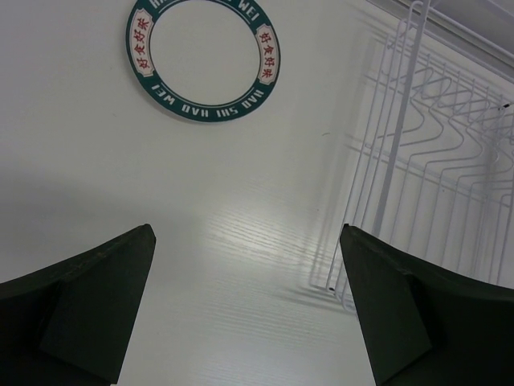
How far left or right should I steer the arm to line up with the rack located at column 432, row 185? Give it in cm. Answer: It's 26.7 cm right.
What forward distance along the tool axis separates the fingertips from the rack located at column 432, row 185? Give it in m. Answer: 0.226 m or so.
